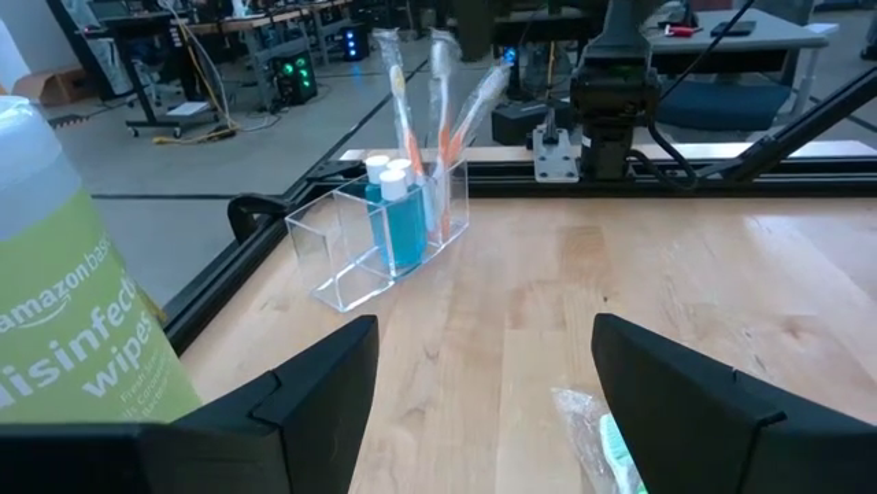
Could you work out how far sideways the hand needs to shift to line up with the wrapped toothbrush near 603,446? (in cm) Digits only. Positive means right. 8.3
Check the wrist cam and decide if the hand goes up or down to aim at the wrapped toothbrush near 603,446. down
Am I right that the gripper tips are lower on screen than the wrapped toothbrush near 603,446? no
